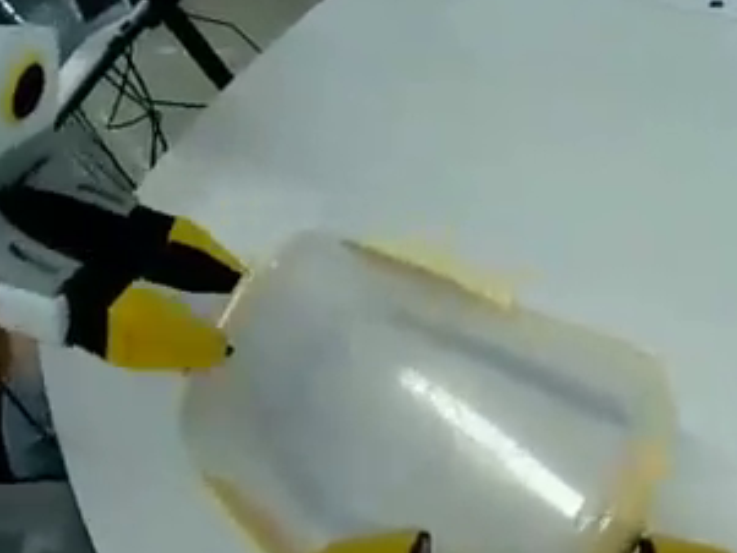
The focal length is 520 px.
Tell me the distance from the camera to pixel <498, 130>. I need it in inches. Number only.
=> 12.1
What's the z-distance of pixel <510, 106> from the camera (inches)? Number only.
=> 12.3
How far away from the viewer does pixel <285, 228> sit (inches)? Number only.
=> 14.2
Which one is more distant from the lens: pixel <728, 165> or pixel <375, 86>?
=> pixel <375, 86>
For this image, determine the depth of pixel <116, 522>. I need it in inches. Number only.
=> 12.2
Estimate how far from the lens pixel <324, 77> is. I need it in inches. Number only.
=> 18.6
